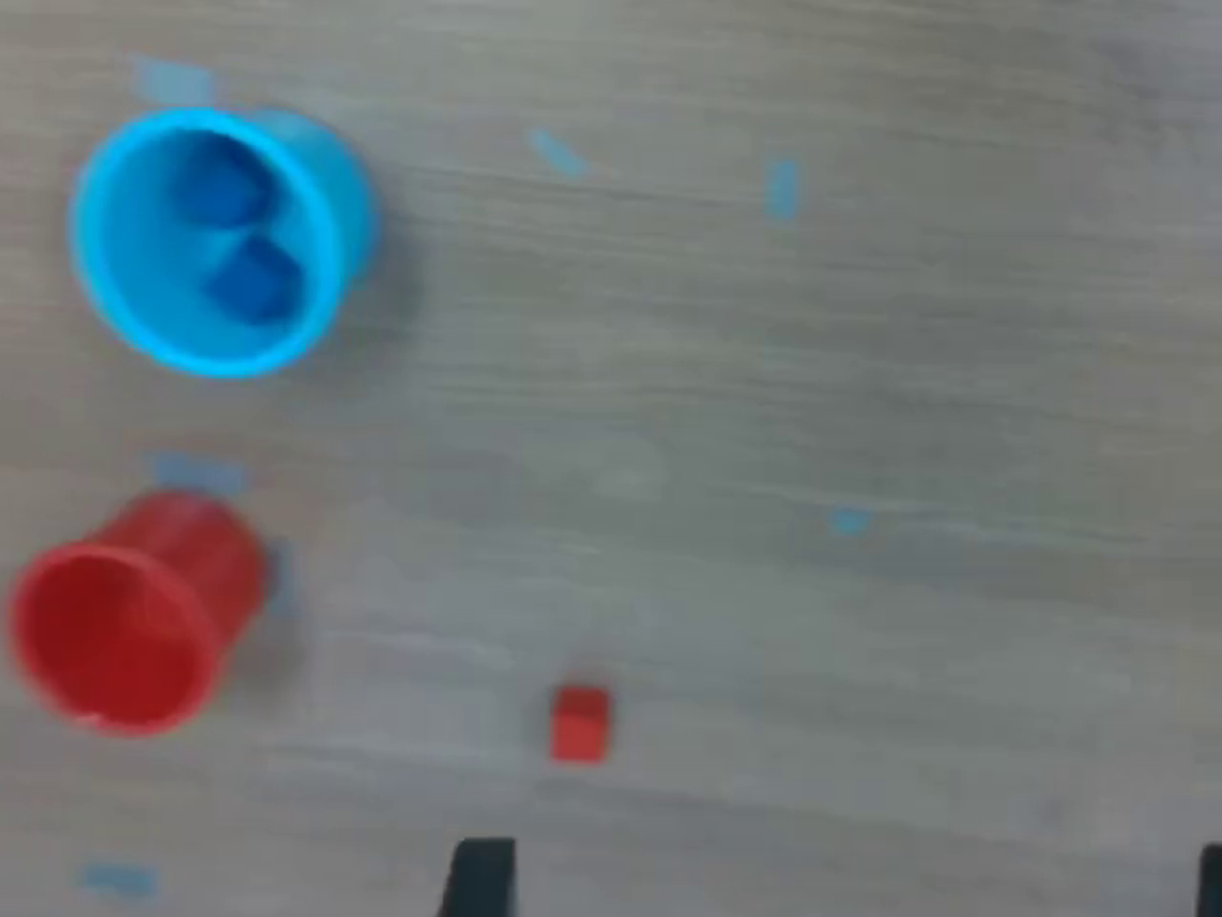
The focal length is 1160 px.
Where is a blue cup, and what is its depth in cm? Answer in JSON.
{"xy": [149, 262], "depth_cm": 47.1}
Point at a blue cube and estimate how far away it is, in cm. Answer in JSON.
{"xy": [256, 281], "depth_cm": 48.2}
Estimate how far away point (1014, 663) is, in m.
0.540
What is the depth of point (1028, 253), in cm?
47.1
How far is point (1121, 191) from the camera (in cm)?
45.8
